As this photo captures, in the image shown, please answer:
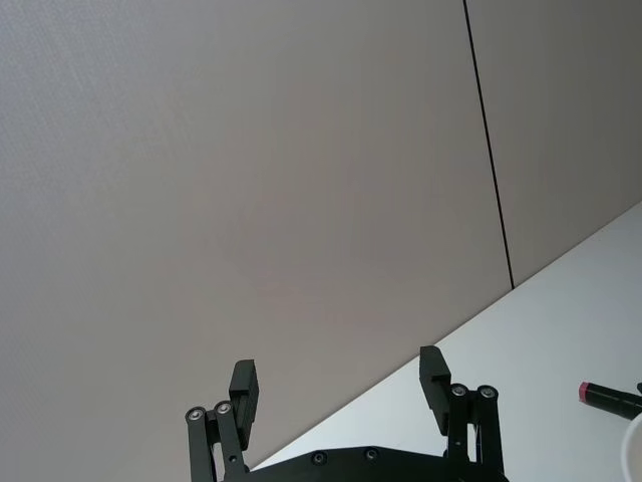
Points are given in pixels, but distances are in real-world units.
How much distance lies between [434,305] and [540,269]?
0.183m

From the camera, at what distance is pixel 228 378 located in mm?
333

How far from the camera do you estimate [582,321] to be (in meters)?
0.404

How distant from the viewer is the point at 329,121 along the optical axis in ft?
1.148

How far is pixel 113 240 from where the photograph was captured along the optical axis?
28.3cm

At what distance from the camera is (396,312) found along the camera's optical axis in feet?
1.349

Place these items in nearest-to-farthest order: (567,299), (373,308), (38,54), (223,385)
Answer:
(38,54) < (223,385) < (373,308) < (567,299)

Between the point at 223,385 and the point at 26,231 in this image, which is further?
the point at 223,385

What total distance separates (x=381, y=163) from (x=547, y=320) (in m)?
0.248

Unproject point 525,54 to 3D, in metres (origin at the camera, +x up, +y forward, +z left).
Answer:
(0.207, 0.449, -0.232)

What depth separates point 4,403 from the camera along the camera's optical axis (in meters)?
0.262

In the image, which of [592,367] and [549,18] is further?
[549,18]

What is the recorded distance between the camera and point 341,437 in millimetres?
353

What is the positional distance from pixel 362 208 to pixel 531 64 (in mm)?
280

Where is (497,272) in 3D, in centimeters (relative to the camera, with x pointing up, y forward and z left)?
(-4.6, 47.5, -21.0)

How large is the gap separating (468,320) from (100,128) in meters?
0.412

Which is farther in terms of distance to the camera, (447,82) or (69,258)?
(447,82)

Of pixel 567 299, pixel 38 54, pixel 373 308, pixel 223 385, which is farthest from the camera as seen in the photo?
pixel 567 299

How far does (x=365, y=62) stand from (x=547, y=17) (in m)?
0.263

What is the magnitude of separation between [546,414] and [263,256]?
264 millimetres

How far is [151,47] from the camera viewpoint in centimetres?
27.8

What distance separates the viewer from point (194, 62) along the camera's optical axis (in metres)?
0.293

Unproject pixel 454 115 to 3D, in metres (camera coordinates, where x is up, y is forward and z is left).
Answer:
(0.125, 0.415, -0.139)
